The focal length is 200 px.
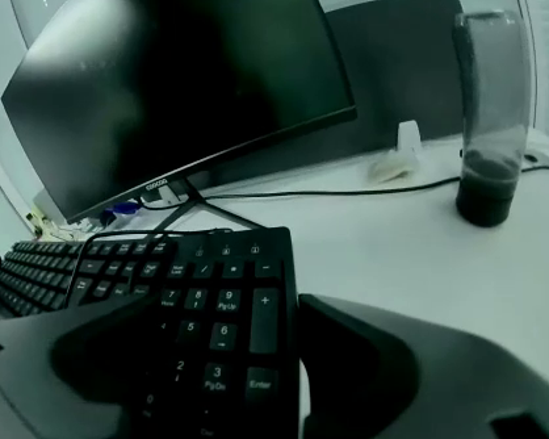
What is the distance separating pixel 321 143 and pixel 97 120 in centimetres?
35.3

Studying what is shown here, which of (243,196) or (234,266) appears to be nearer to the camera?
(234,266)

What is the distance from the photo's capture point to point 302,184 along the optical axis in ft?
1.06

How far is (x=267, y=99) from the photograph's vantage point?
200 mm

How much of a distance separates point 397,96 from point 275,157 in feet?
0.72

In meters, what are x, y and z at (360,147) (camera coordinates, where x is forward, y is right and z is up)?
(0.315, 0.145, 0.113)

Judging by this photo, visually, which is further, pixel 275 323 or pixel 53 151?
pixel 53 151

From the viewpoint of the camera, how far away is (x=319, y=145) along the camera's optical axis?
322 mm

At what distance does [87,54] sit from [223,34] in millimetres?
197

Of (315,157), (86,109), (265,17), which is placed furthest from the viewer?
(315,157)

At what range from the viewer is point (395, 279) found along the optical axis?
6.87 inches

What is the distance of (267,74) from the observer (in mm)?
183

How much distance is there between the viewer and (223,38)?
0.16 meters

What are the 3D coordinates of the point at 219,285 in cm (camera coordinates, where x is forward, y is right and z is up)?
(9.9, -2.7, -3.5)

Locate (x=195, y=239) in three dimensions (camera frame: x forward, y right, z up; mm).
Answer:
(110, -46, -13)

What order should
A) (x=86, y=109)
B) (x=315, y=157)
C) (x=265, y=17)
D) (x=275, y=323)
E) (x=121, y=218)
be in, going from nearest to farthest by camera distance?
1. (x=275, y=323)
2. (x=265, y=17)
3. (x=86, y=109)
4. (x=315, y=157)
5. (x=121, y=218)

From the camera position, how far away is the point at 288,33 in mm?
158

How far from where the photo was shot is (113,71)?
0.15m

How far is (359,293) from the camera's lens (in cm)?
17.8

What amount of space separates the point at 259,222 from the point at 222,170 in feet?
0.51

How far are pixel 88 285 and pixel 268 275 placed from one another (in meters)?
0.11

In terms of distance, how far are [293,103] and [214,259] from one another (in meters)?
0.19

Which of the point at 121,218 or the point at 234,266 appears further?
the point at 121,218
